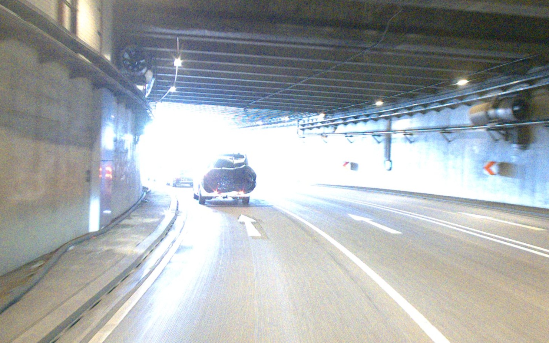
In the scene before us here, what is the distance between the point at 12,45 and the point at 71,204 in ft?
11.4

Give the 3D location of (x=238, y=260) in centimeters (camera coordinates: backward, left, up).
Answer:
(-972, 58, -136)

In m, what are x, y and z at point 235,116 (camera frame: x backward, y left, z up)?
(-49.66, 3.22, 4.28)

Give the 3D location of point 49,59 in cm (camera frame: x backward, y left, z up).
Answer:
(-865, 317, 152)

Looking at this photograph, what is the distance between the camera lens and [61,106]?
9680mm

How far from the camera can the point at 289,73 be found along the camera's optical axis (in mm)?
24735

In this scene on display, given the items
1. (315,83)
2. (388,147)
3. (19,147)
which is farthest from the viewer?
(388,147)

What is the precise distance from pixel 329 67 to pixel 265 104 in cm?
1496

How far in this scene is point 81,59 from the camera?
1070cm

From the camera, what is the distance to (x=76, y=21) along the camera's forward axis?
10136mm

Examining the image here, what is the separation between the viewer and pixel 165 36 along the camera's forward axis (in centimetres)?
1781

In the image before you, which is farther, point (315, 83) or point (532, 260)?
point (315, 83)

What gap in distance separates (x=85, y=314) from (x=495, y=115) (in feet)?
61.5

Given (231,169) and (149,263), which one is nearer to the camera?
(149,263)

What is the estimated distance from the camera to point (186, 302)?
269 inches

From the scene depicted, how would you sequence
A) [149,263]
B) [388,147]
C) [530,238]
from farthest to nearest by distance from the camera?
1. [388,147]
2. [530,238]
3. [149,263]

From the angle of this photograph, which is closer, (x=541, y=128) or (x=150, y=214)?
(x=150, y=214)

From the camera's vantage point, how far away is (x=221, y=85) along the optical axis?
28.4 metres

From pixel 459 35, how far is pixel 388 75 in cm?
579

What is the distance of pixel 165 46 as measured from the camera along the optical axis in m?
19.8

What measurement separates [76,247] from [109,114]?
11.2ft

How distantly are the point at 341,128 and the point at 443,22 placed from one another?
22405mm

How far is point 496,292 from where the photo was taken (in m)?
7.15
